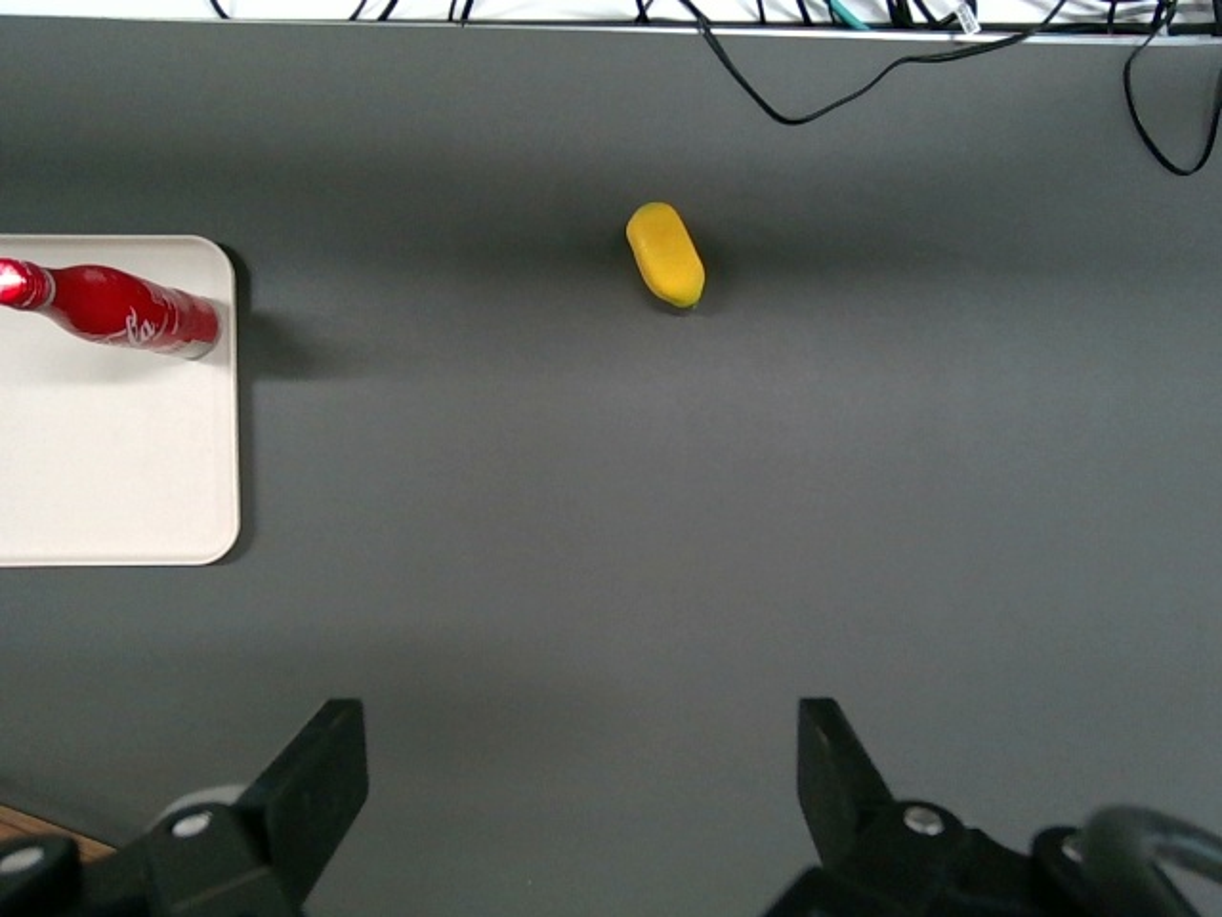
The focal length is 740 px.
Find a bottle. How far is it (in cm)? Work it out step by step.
Position in the image: (117, 314)
Endpoints: (101, 343), (116, 268)
Size in pixels = sqrt((116 - 101)^2 + (343 - 268)^2) = 76 px
Physical size ≈ 5.0 cm
Distance = focal length * physical size / size in pixels = 740 * 5.0 / 76 = 48.7 cm
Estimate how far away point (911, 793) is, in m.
0.639
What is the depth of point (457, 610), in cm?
61.6
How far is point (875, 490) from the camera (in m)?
0.630
